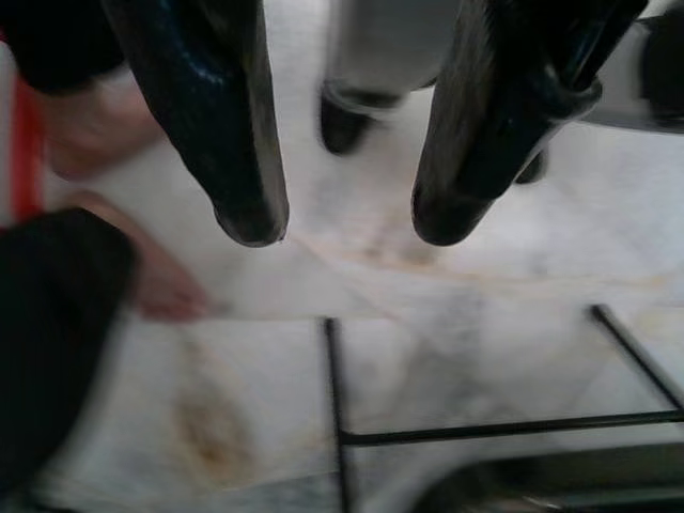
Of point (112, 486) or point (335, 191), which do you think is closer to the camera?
point (335, 191)

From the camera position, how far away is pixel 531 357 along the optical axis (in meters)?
0.67

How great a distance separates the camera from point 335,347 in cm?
61.8

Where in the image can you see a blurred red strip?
(22,151)

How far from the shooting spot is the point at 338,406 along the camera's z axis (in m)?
0.60

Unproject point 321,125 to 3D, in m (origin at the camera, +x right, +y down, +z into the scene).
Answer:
(-0.028, -0.184, 0.578)

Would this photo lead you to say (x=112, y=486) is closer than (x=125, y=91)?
No

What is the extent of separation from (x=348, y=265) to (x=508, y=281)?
24.5cm

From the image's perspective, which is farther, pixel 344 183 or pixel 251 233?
pixel 344 183

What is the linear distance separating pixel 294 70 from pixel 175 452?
2.184 ft

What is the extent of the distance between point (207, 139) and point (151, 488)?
91.1 cm

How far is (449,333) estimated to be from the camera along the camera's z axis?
0.64m

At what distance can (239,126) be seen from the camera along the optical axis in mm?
60

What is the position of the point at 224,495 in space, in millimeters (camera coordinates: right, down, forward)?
(-209, 423, 752)

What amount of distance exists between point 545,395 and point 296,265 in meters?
0.45

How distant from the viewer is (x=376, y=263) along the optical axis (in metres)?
0.62

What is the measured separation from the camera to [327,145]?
585 millimetres

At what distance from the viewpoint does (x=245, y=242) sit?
3.62 inches
